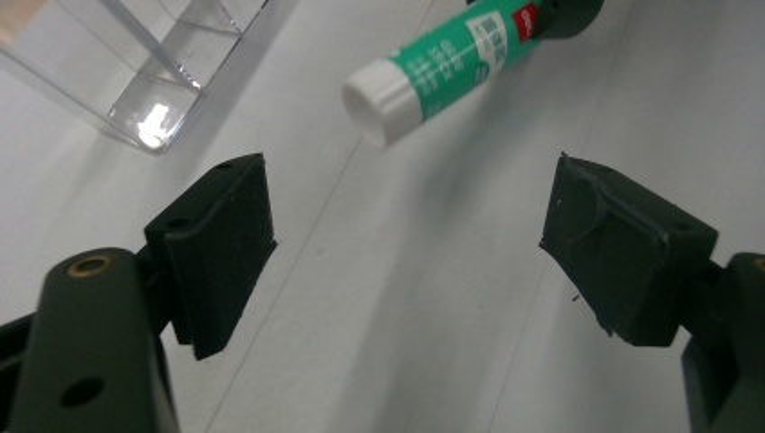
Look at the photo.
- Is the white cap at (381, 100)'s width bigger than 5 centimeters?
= No.
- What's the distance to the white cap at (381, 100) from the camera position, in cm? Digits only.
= 11.6
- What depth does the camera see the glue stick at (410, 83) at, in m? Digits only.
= 0.118
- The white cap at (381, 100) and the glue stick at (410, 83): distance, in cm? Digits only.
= 1.0
